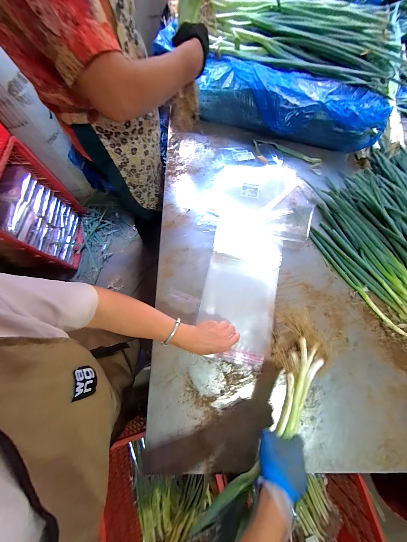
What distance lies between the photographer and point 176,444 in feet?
1.527

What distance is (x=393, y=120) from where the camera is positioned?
2.415 ft

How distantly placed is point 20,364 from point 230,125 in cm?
90.8

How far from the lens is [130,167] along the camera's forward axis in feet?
2.148

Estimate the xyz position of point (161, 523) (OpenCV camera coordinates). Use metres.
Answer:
(-0.217, 1.296, 0.997)

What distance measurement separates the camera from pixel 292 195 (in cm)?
65.2

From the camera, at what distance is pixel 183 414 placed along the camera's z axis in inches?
18.98

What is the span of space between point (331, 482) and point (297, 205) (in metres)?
1.452

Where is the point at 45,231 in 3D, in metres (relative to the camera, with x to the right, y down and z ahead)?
(-0.996, -0.249, 1.221)

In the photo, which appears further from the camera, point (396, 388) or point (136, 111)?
point (396, 388)

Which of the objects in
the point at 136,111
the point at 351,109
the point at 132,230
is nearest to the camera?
the point at 136,111

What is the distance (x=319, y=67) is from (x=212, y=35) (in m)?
0.379

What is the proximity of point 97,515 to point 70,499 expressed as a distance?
0.051m

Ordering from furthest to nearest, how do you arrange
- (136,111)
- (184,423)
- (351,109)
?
(351,109)
(184,423)
(136,111)

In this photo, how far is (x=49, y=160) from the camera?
122.0 centimetres

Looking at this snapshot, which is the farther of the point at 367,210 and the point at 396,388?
the point at 367,210

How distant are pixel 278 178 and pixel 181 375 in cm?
68.1

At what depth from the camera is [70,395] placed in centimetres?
23.2

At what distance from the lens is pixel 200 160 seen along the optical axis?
0.714 m

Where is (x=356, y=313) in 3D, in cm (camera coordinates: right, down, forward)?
(43.8, 12.3, 55.7)

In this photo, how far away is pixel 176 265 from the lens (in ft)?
1.957

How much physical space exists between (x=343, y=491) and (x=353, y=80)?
5.695 ft
